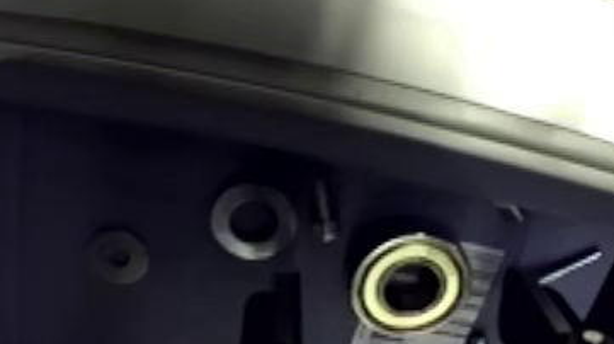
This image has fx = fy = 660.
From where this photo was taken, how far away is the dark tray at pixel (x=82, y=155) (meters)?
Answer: around 0.171 m
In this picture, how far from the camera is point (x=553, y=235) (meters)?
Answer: around 0.185 m
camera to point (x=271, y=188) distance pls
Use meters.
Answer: around 0.173 m
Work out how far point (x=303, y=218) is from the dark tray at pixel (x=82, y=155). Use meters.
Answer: around 0.063 m
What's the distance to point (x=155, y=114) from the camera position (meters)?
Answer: around 0.149 m
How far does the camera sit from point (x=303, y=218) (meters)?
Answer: around 0.180 m
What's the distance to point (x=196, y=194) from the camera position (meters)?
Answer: around 0.177 m
